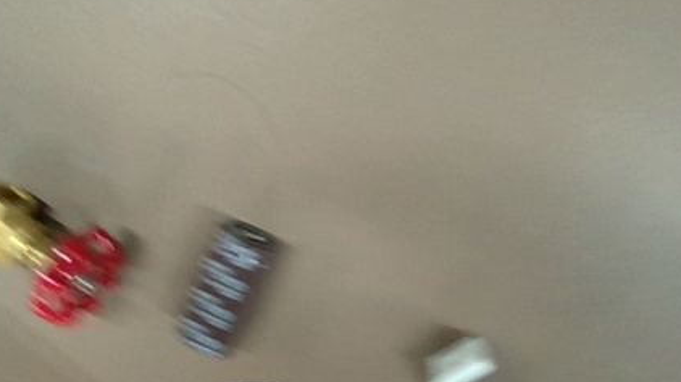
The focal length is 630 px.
**Question:** One statement says the red valve handle at pixel (86,266) is right of the image centre; another says it is left. Which should be accepted, the first or the second?
**Answer:** the second

**Question:** If the camera swivels sideways, in which direction, left or right, does the red valve handle at pixel (86,266) get centred before it is lost?
**Answer:** left

